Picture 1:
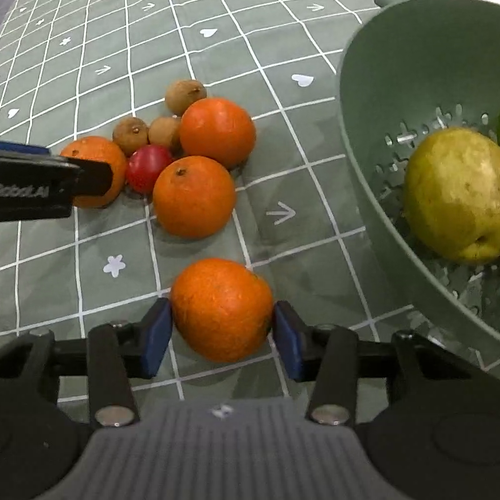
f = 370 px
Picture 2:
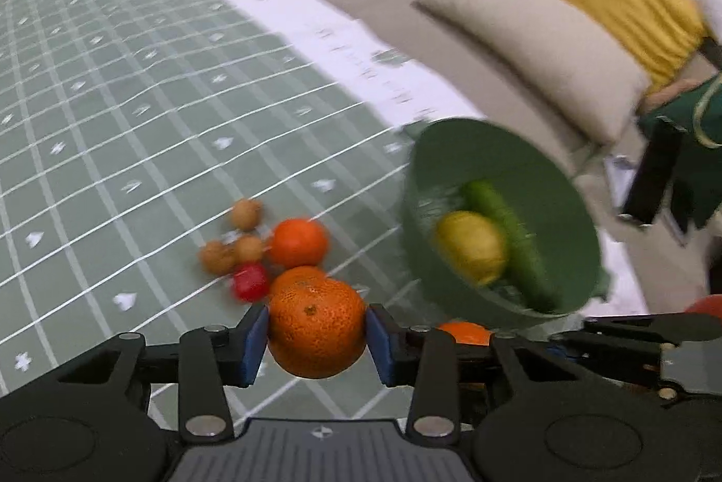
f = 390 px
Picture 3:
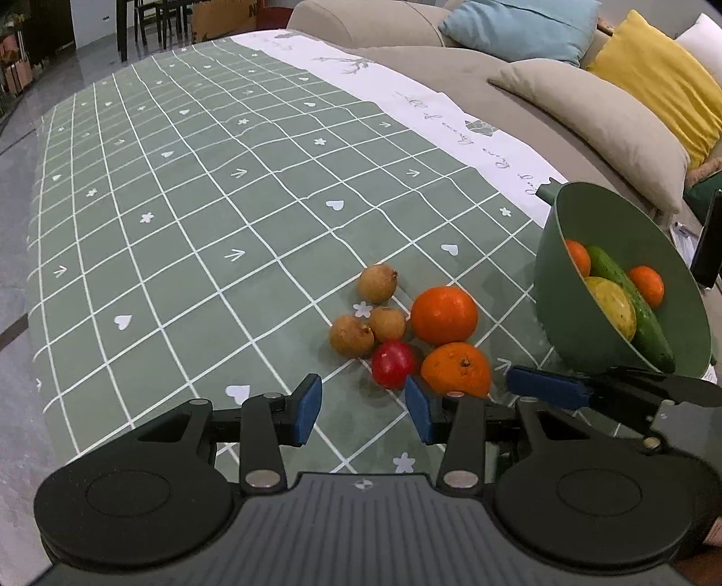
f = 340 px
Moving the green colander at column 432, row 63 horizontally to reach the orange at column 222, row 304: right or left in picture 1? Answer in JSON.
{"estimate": "left"}
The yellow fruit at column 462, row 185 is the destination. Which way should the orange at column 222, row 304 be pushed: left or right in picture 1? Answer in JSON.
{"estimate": "right"}
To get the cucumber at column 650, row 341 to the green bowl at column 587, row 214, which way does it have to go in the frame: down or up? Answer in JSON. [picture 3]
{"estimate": "up"}
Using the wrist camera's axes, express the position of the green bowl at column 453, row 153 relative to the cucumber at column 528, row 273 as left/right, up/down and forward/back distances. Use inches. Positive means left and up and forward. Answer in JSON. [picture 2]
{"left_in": 2, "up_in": 4, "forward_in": 2}
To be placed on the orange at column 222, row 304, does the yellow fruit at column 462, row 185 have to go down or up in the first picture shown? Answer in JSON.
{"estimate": "down"}
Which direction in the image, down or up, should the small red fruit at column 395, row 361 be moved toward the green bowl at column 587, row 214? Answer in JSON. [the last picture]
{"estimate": "up"}
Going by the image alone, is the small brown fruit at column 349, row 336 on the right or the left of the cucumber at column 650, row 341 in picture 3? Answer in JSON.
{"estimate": "left"}
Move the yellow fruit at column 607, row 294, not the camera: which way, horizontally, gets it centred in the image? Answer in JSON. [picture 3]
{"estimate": "left"}
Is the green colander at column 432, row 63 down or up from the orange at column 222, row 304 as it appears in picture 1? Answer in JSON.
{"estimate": "up"}
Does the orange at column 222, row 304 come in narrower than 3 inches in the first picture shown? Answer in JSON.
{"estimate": true}
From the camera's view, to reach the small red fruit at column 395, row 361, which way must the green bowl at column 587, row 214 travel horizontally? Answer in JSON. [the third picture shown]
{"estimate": "left"}
